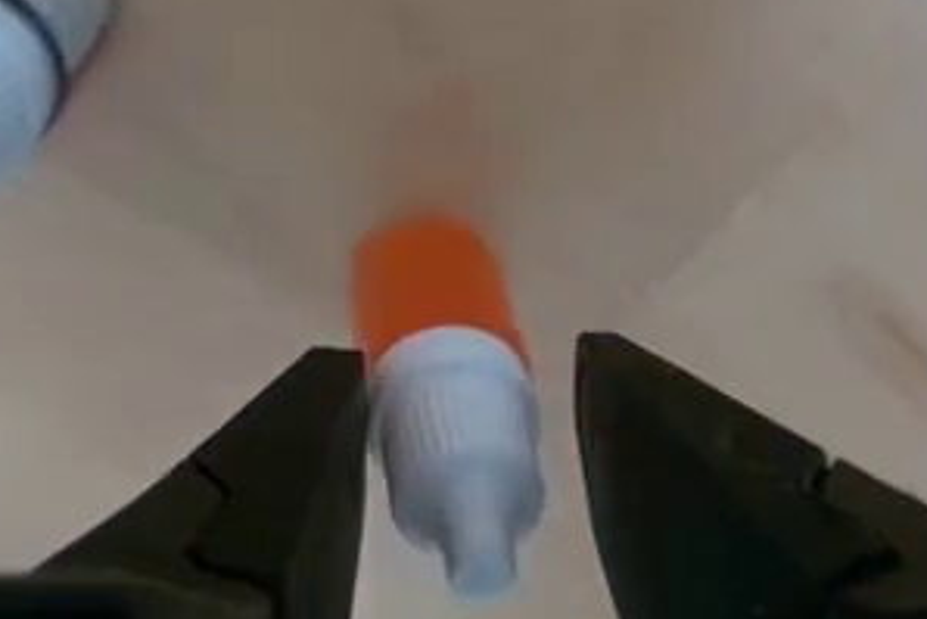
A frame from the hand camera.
How wide is the white cap at pixel column 455, row 405 where the fingers would close on it? I need it in centimetres.
=> 1.4 centimeters
Figure out the length of the white cap at pixel column 455, row 405. I need it in centimetres.
=> around 2.5 centimeters
